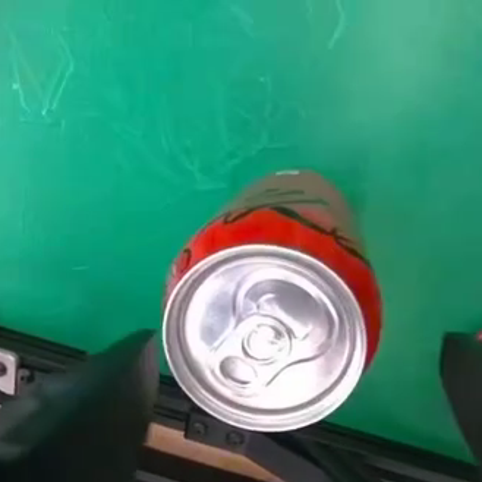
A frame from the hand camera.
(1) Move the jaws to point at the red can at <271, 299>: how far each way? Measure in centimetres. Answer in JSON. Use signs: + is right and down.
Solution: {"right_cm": -0.7, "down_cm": -1.1}
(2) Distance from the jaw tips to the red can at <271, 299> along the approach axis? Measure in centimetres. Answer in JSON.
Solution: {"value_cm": 0.5}
